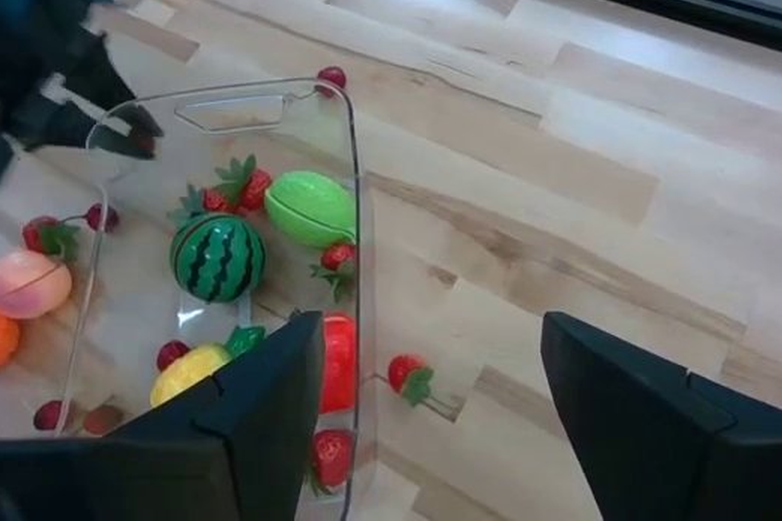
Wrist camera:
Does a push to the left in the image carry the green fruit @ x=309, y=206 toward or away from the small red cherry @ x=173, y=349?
Toward.
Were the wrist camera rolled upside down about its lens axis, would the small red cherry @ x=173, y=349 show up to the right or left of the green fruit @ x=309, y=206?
Right.
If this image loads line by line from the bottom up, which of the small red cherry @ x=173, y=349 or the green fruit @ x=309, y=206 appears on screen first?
The small red cherry.
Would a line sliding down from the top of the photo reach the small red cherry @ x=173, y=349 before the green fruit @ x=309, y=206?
No.
